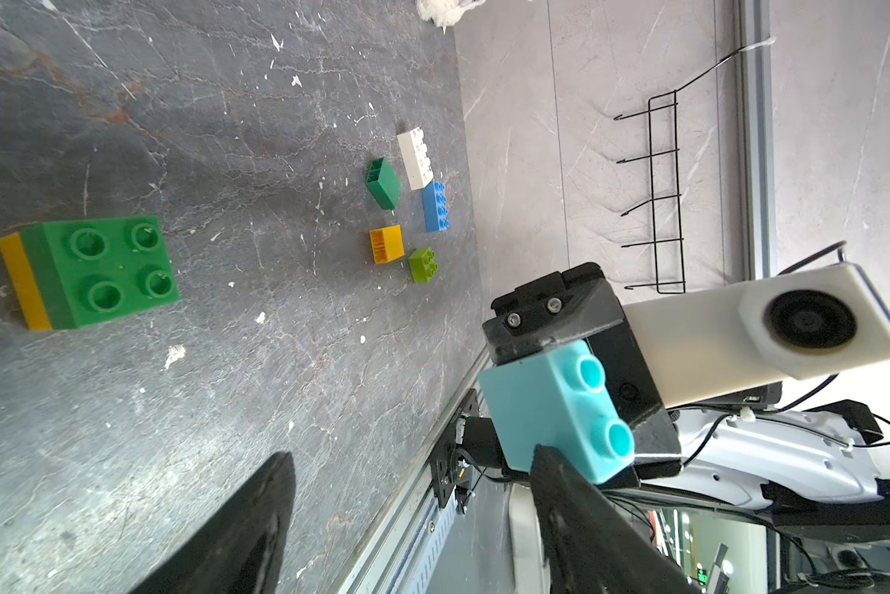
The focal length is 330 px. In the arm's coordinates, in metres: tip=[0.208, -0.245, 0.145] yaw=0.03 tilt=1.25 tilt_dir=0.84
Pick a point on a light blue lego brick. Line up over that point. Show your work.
Light blue lego brick: at (545, 392)
Where the gripper would land: (152, 443)
Offset right in the picture: about 0.008 m
Offset up in the picture: about 0.021 m
Picture right, in the arm's axes = (cos(yaw), sin(yaw)) = (cos(0.03), sin(0.03)) = (1.000, 0.030)
Picture up, in the arm's axes = (-sin(yaw), cos(yaw)) = (-0.030, 1.000)
Move = offset right * picture right + offset up * picture up = 0.008 * (1.000, 0.030) + 0.021 * (-0.030, 1.000) = (0.007, 0.021) m
Target = tip + move = (0.208, -0.245) + (0.007, 0.021) = (0.215, -0.224) m
Distance to move = sqrt(0.007^2 + 0.021^2) = 0.022 m
Lined up before the move (within 0.02 m)? 0.022 >= 0.02, so no
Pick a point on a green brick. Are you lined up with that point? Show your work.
Green brick: at (100, 265)
Where the gripper would land: (152, 443)
Offset right in the picture: about -0.048 m
Offset up in the picture: about 0.058 m
Picture right, in the arm's axes = (cos(yaw), sin(yaw)) = (cos(0.03), sin(0.03)) = (1.000, 0.030)
Picture up, in the arm's axes = (-sin(yaw), cos(yaw)) = (-0.030, 1.000)
Move = offset right * picture right + offset up * picture up = -0.048 * (1.000, 0.030) + 0.058 * (-0.030, 1.000) = (-0.050, 0.057) m
Target = tip + move = (0.208, -0.245) + (-0.050, 0.057) = (0.158, -0.188) m
Distance to move = sqrt((-0.050)^2 + 0.057^2) = 0.076 m
Lined up (within 0.02 m)? 0.076 >= 0.02, so no
